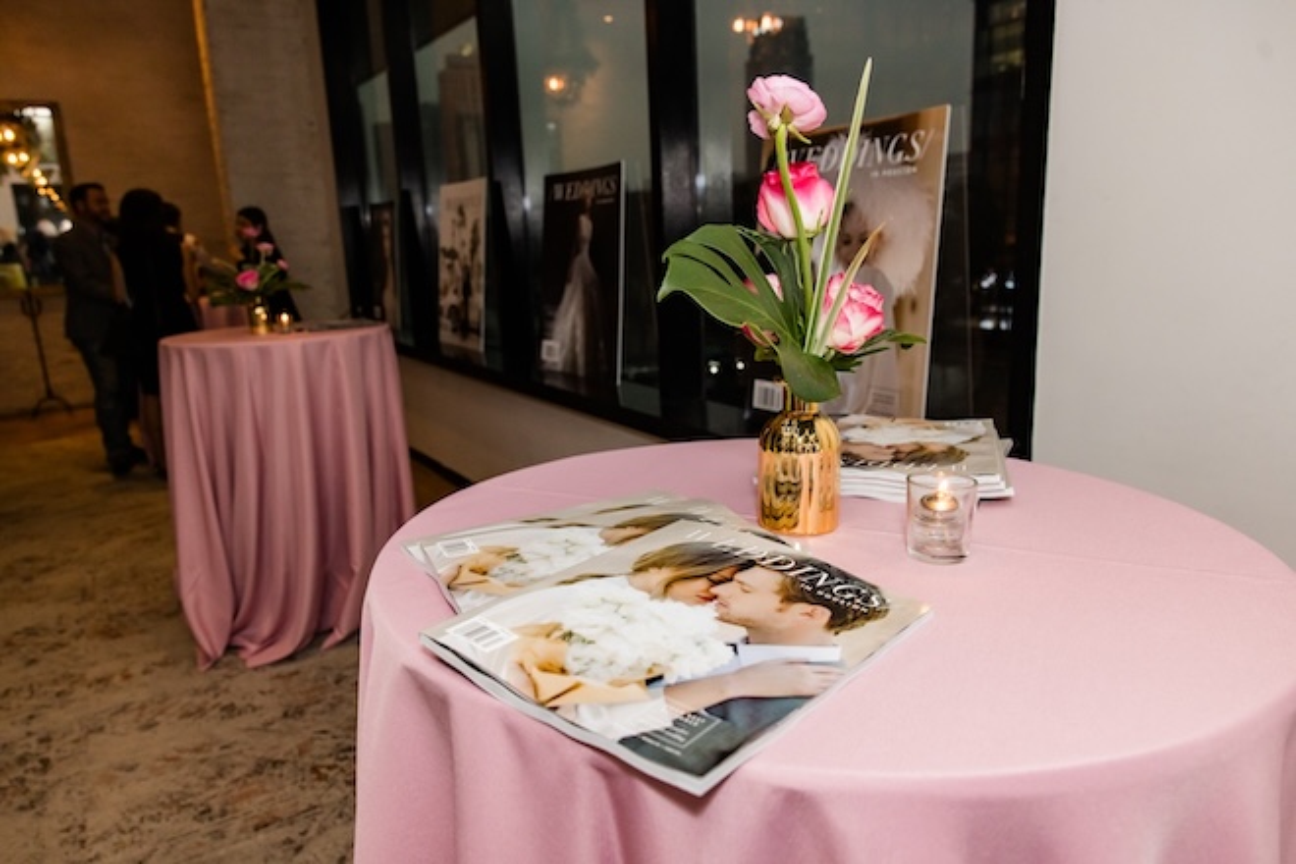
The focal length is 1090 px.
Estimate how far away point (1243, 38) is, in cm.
114.3
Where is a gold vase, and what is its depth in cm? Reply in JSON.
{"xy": [800, 470], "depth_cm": 91.1}
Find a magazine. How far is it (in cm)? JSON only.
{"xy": [676, 648], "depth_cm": 70.7}
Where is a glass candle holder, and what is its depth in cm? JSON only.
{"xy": [939, 515], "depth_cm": 86.0}
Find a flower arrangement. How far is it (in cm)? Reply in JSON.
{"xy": [784, 254], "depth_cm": 89.9}
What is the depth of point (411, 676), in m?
0.738
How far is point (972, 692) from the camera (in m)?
0.681
